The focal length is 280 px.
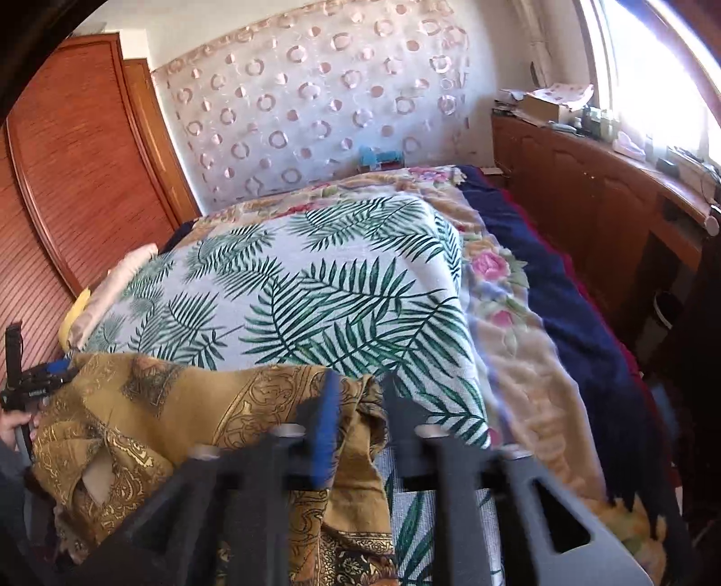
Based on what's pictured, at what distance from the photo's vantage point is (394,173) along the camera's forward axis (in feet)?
3.921

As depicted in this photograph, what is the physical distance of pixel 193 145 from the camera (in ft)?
5.449

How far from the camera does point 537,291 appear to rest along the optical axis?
0.537 metres

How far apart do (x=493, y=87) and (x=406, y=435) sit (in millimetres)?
2277

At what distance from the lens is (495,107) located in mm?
1426

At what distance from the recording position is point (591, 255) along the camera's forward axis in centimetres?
92.1

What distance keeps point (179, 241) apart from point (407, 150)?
159.5 cm

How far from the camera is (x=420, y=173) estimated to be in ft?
3.777

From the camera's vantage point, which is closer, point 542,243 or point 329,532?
point 329,532

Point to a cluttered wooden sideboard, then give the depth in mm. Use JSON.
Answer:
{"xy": [586, 189], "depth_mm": 844}

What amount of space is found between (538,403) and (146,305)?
618 mm

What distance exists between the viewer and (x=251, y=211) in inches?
47.62

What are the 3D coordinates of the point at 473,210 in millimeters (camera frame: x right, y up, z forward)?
(356, 308, 805)

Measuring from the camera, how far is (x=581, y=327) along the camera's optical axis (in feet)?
1.453

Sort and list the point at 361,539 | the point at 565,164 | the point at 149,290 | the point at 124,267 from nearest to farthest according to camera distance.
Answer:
the point at 361,539 → the point at 149,290 → the point at 124,267 → the point at 565,164

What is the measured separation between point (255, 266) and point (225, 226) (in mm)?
1008

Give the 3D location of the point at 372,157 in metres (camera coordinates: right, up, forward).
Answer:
(0.079, 1.027, 1.727)

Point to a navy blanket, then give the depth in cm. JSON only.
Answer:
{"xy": [563, 307], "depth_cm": 49.1}

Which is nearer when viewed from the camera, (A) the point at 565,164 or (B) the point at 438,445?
(B) the point at 438,445

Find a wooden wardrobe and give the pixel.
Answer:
(81, 180)
